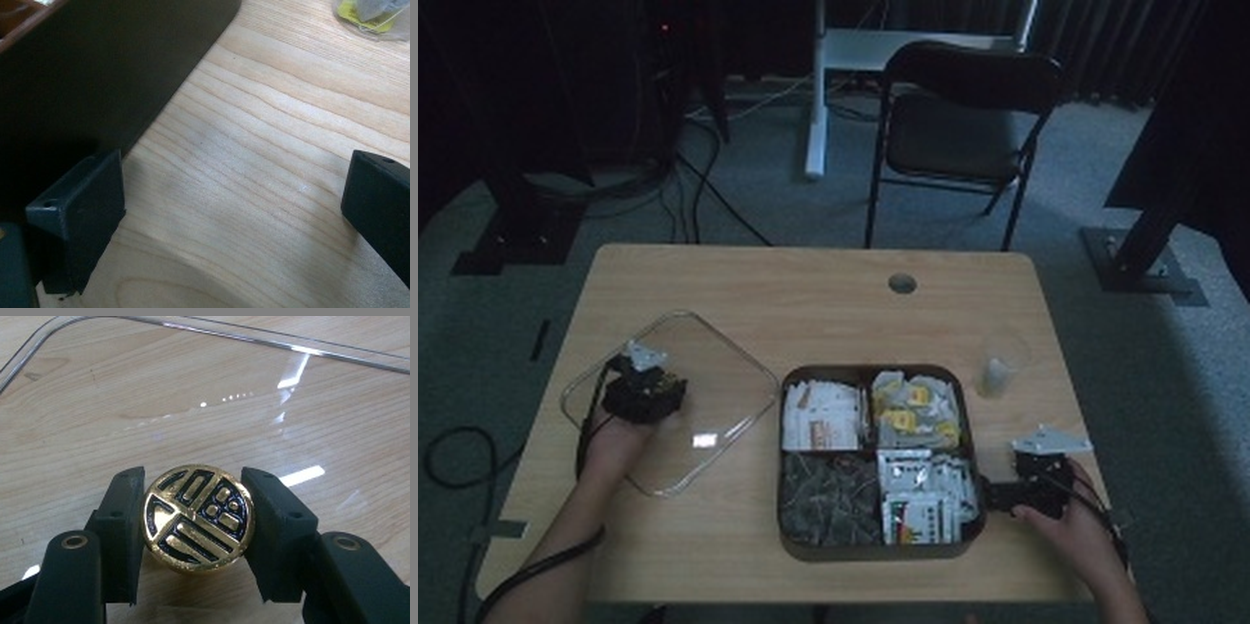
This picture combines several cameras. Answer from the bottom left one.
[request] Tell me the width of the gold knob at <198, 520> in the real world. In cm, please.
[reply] Somewhere near 3.1 cm.
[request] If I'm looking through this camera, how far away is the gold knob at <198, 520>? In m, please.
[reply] Looks like 0.087 m.
